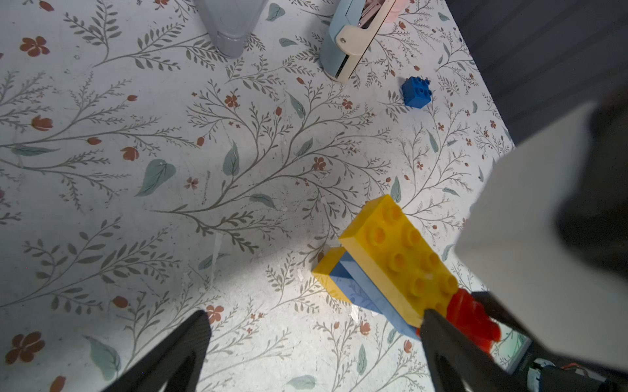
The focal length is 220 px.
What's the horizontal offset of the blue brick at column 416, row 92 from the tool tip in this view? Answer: 14.4 cm right.
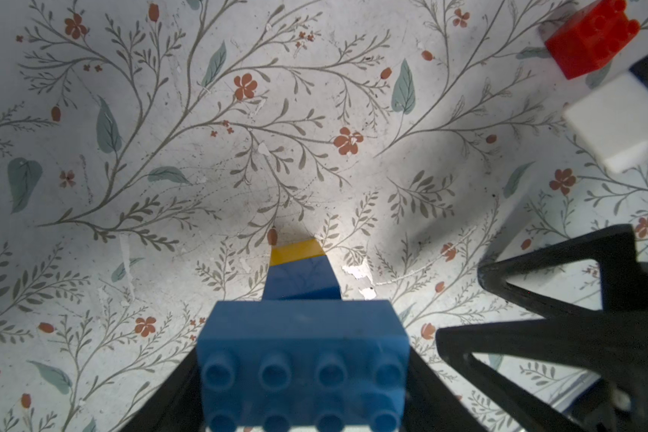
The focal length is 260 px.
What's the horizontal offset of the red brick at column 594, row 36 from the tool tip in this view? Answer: 18.7 cm right.
